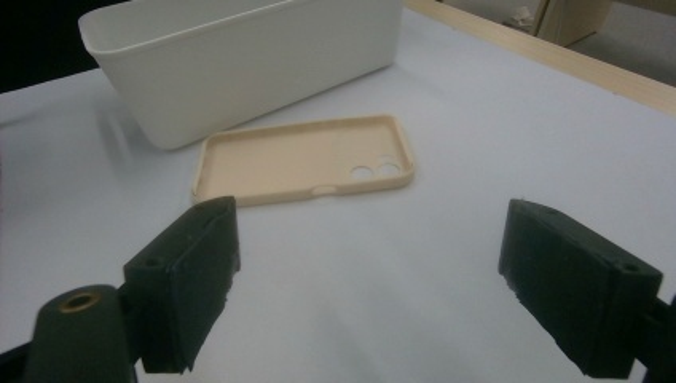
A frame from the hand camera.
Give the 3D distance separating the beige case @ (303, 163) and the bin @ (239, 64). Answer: 9.6 cm.
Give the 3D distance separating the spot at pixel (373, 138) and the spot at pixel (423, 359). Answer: 18.0 cm.
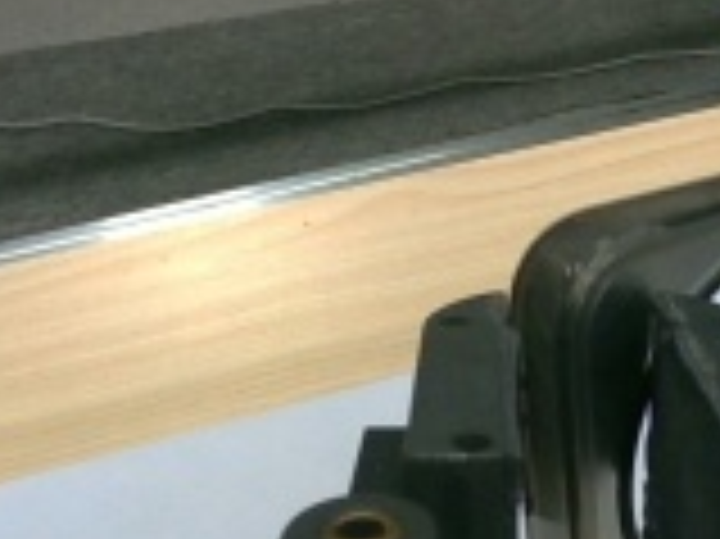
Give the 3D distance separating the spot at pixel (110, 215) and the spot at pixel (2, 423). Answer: 103.3 cm.
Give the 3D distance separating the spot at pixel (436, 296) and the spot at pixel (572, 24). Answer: 131.2 cm.
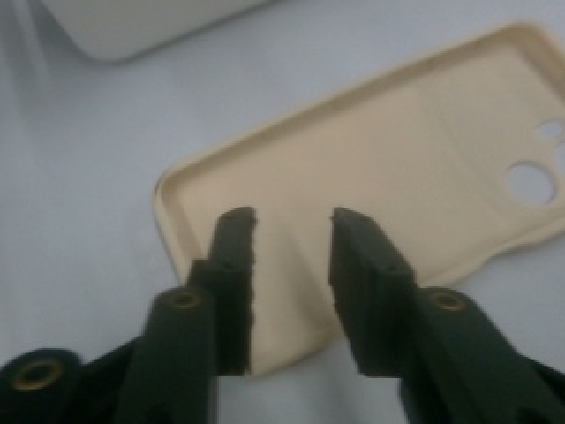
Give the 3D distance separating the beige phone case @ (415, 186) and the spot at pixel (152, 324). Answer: 11.4 cm.
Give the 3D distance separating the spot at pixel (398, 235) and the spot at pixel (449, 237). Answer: 1.8 cm.
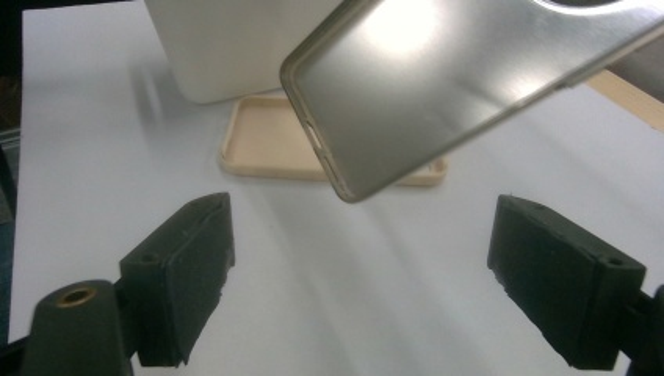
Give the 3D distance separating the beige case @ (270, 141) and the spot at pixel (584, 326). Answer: 23.1 cm.
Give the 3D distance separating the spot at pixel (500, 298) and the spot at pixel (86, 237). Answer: 25.4 cm.
